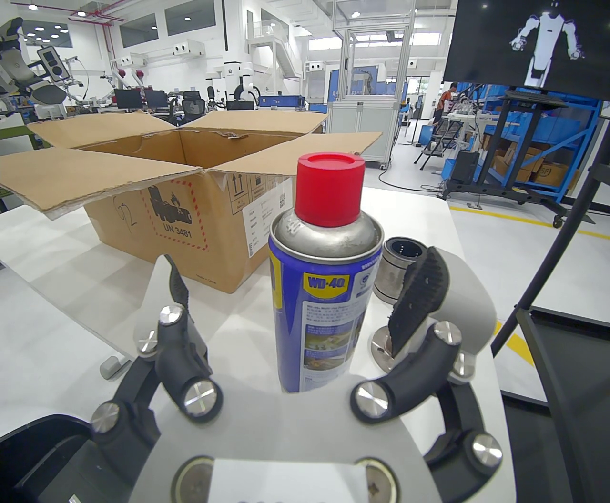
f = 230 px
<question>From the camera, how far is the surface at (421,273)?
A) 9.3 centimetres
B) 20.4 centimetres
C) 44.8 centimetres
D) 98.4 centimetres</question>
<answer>A</answer>
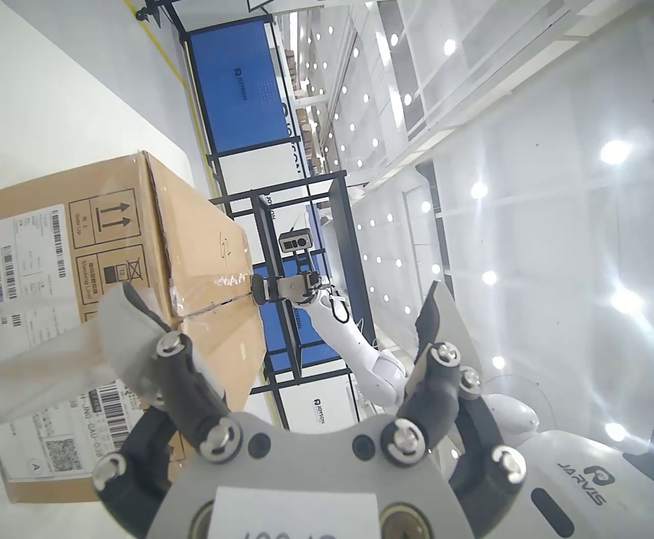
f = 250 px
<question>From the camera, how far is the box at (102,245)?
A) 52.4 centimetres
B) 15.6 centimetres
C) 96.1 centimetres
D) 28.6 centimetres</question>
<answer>B</answer>
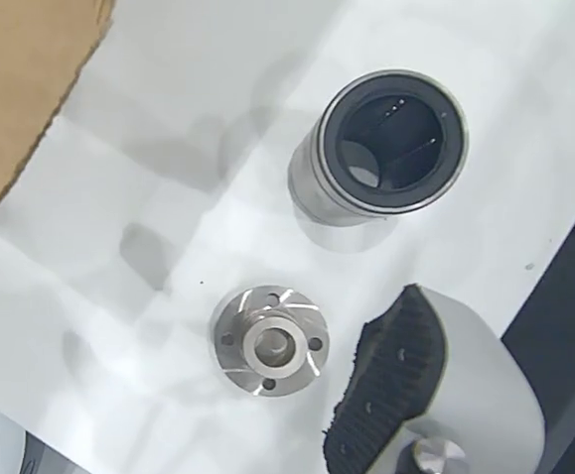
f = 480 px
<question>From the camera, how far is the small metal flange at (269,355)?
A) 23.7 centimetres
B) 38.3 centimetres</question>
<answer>A</answer>
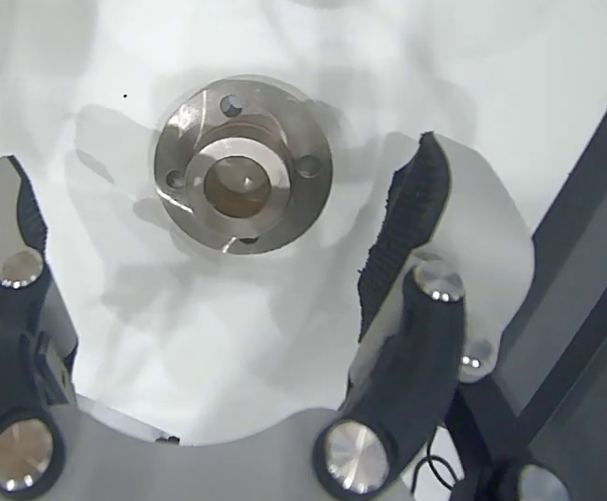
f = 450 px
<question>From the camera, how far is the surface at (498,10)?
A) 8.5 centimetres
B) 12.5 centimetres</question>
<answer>B</answer>
